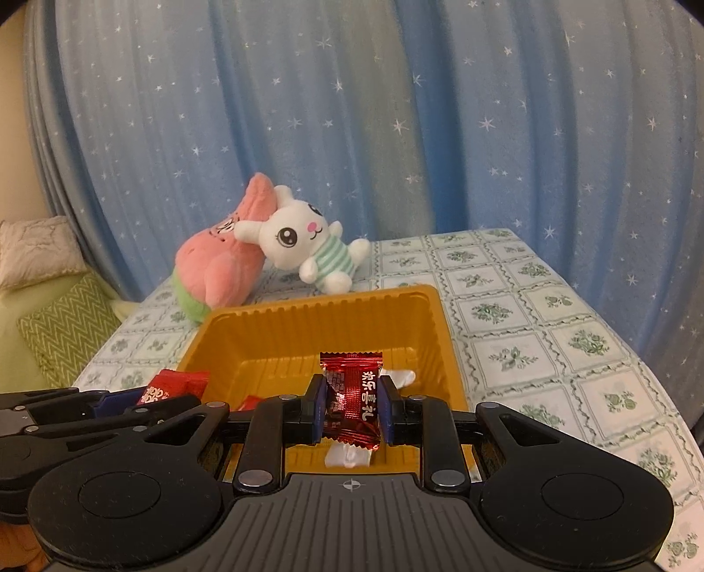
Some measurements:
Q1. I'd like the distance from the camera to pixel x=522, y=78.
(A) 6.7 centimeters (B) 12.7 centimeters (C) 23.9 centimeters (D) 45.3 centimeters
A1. D

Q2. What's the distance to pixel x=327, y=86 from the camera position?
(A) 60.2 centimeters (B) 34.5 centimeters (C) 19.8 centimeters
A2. A

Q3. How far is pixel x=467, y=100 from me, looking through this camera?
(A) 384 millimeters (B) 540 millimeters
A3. B

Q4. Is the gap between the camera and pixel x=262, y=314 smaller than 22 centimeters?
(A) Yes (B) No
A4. B

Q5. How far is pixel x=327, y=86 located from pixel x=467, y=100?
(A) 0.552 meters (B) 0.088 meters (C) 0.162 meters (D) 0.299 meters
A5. D

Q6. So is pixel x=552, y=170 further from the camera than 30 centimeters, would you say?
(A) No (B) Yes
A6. B

